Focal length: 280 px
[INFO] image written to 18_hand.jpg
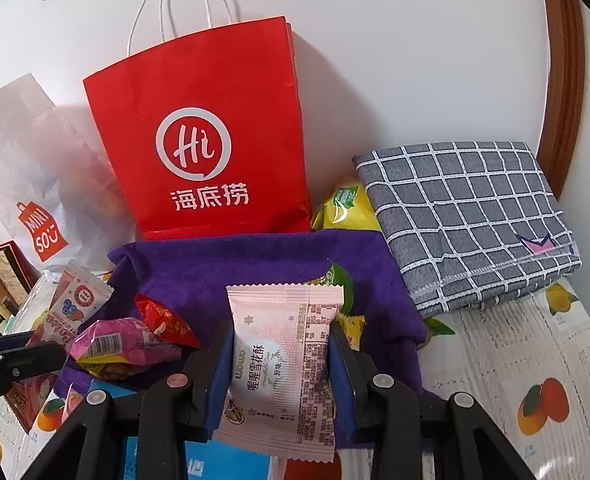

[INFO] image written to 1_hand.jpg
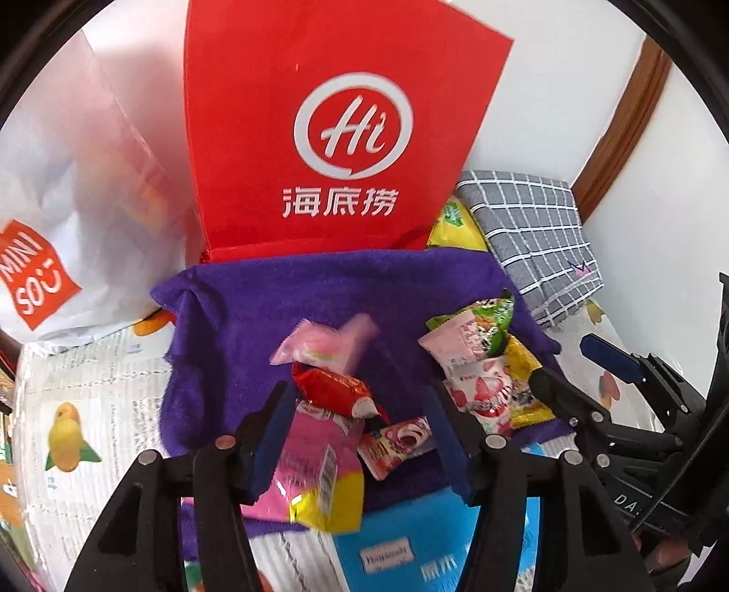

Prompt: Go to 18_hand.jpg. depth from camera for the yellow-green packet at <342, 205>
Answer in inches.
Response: 13.3

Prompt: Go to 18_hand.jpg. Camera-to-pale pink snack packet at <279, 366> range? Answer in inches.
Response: 4.0

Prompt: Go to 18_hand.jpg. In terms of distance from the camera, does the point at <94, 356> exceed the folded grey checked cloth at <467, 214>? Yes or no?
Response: no

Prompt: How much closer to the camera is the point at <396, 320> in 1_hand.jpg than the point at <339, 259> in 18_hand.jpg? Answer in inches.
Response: 1.9

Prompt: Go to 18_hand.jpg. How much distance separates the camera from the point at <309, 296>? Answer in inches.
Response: 4.7

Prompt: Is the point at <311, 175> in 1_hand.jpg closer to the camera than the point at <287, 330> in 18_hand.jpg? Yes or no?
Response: no

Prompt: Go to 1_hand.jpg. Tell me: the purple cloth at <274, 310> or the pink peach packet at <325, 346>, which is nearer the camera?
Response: pink peach packet

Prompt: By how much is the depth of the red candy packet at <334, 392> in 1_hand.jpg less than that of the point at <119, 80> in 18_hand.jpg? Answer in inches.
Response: 1.5

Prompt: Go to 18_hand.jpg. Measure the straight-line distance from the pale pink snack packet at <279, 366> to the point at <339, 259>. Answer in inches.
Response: 8.7

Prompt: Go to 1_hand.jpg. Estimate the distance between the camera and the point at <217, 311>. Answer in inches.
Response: 8.7

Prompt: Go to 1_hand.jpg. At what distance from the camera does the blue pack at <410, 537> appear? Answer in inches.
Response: 4.4

